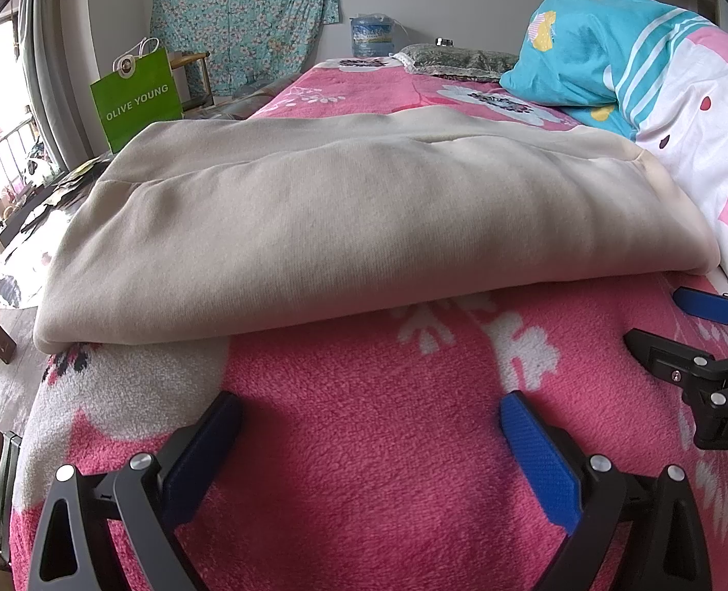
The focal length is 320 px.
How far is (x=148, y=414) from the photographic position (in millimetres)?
94

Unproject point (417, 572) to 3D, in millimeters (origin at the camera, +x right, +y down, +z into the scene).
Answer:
(15, 79, 65)

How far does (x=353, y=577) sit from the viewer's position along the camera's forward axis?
0.065 meters

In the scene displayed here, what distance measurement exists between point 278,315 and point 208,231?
1.73 inches

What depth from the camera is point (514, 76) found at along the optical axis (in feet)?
1.833

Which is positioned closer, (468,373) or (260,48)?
(468,373)

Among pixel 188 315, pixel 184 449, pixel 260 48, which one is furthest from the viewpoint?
pixel 260 48

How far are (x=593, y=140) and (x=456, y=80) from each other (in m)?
0.533

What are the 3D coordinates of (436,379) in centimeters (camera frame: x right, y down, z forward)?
(2.6, 3.0, 11.0)

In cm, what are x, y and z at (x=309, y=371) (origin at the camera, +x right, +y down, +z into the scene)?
(-2.0, 2.8, 11.5)

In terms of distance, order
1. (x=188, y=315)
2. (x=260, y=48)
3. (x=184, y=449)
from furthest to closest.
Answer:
1. (x=260, y=48)
2. (x=188, y=315)
3. (x=184, y=449)

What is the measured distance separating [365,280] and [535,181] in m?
0.087

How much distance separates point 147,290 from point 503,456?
0.138m

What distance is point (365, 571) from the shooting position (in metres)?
0.066

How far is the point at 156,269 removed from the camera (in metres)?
0.100

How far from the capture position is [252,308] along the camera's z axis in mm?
101

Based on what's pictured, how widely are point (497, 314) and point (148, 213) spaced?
0.159 meters

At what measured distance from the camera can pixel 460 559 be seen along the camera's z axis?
0.219ft

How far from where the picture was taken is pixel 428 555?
0.225ft

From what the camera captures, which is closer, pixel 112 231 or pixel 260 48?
pixel 112 231

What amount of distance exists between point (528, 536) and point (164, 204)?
189mm

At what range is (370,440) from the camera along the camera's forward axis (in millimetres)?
97

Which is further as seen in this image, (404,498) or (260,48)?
(260,48)
